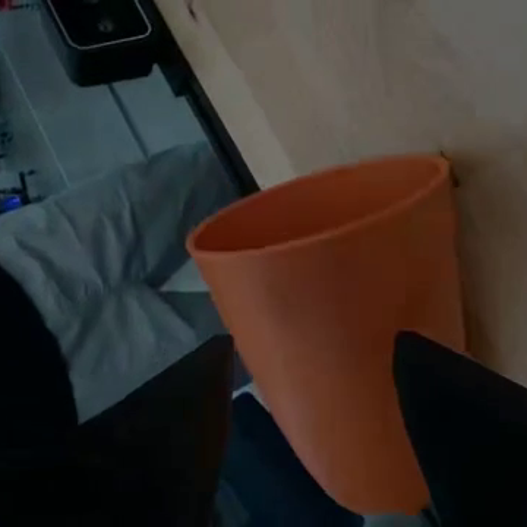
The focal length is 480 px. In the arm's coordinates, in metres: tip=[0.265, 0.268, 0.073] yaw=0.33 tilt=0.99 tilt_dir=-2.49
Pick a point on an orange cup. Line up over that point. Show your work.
Orange cup: at (325, 256)
Going straight down, the gripper lands at: (385, 309)
Offset right in the image ≈ -0.011 m
Offset up in the image ≈ 0.014 m
Image right, in the arm's axes = (cos(yaw), sin(yaw)) = (cos(0.33), sin(0.33)) = (0.946, 0.324)
Image up, in the arm's axes = (-sin(yaw), cos(yaw)) = (-0.324, 0.946)
Move = offset right × image right + offset up × image up = -0.011 × (0.946, 0.324) + 0.014 × (-0.324, 0.946) = (-0.015, 0.010) m
New position = tip + move = (0.265, 0.268) + (-0.015, 0.010) = (0.250, 0.278) m
Length of the move = √((-0.015)² + 0.010²) = 0.018 m
Lined up before the move (within 0.02 m)? 0.018 < 0.02, so yes
